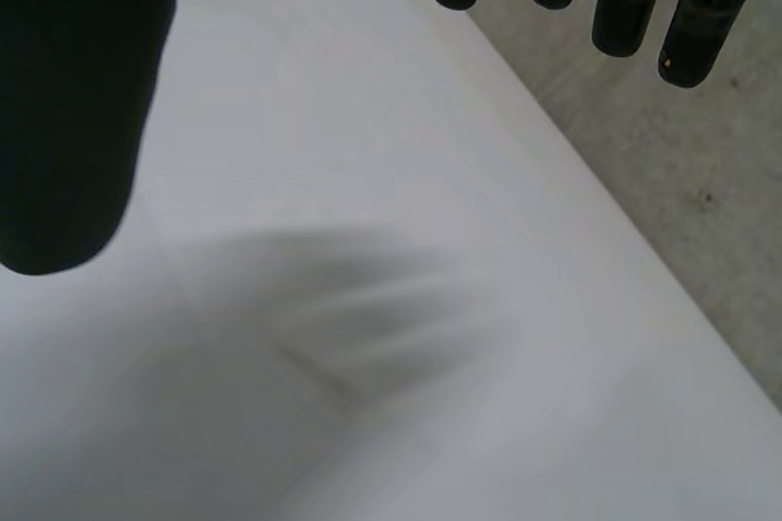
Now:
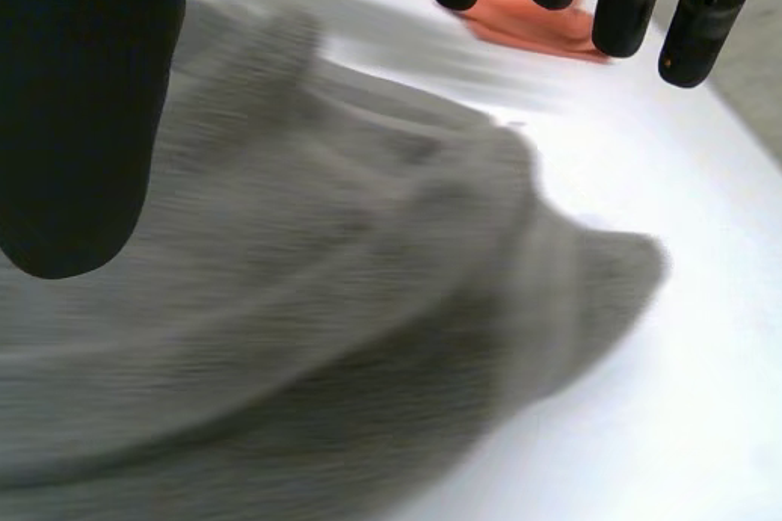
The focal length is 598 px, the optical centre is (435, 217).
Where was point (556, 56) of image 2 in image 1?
out of view
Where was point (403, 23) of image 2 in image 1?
out of view
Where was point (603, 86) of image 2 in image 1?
out of view
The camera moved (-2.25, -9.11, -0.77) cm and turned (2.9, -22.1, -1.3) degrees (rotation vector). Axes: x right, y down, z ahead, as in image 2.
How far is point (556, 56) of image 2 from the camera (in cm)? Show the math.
Match in image 1: out of view, so can't triangulate
Estimated depth ~ 55.2 cm
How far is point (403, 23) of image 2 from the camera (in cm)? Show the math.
Match in image 1: out of view, so can't triangulate
Estimated depth ~ 46.0 cm
